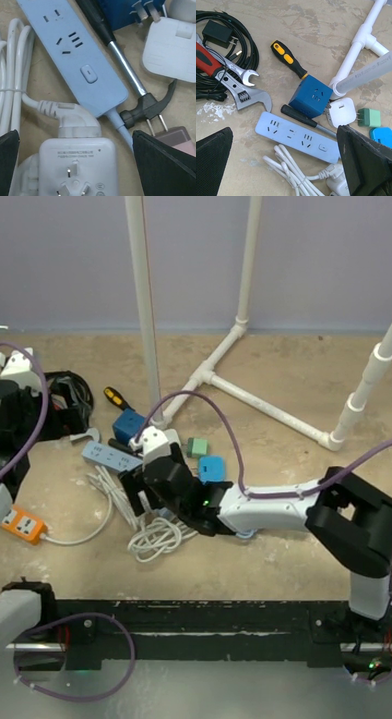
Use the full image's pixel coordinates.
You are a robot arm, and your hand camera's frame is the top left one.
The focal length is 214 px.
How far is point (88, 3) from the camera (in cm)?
22.7
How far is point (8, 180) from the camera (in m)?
0.126
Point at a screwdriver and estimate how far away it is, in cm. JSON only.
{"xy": [112, 47], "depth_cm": 21.6}
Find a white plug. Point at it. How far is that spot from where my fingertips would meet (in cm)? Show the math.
Where the fingertips would meet: at (75, 137), depth ≈ 14.8 cm
White plug: at (74, 120), depth ≈ 16.5 cm
Ahead = object depth - fingertip depth = 16.5 - 14.8 = 1.7 cm
Right of the fingertips ≈ -0.1 cm
Down from the fingertips ≈ -1.0 cm
Straight-line distance = sqrt(ahead^2 + right^2 + down^2) = sqrt(1.7^2 + (-0.1)^2 + (-1.0)^2) = 2.0 cm
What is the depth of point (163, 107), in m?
0.196
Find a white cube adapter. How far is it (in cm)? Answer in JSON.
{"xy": [78, 175], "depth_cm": 14.6}
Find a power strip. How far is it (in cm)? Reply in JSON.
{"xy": [62, 33], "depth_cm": 20.4}
